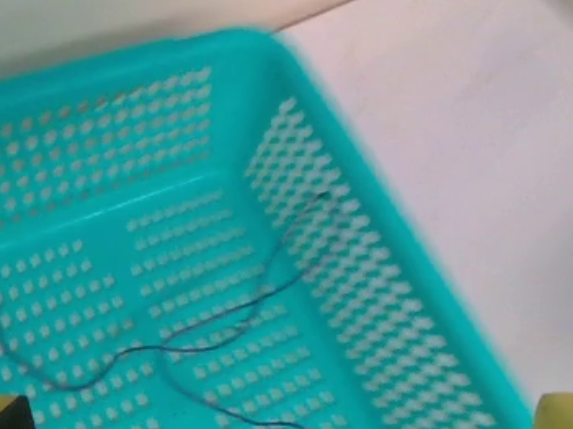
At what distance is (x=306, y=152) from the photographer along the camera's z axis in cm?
37.4

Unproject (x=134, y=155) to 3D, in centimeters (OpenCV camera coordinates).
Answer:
(-9.5, -3.7, 39.9)

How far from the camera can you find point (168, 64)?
36.0 cm

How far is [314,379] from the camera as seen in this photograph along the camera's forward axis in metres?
0.392

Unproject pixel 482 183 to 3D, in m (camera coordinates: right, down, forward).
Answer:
(0.150, -0.024, 0.493)

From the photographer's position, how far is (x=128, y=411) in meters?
0.364

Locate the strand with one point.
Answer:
(164, 349)

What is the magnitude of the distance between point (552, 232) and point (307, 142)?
0.740ft

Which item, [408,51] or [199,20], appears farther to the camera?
[408,51]

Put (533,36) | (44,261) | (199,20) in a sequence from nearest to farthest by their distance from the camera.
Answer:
(44,261), (199,20), (533,36)

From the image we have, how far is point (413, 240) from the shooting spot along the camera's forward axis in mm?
334

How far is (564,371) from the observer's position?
1.421ft

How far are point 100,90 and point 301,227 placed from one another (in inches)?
5.65

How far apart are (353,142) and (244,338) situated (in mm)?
137

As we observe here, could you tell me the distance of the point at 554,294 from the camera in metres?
0.460

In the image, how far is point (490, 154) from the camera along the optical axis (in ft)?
1.672

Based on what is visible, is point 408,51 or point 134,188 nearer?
point 134,188

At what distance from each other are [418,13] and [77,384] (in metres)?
0.417
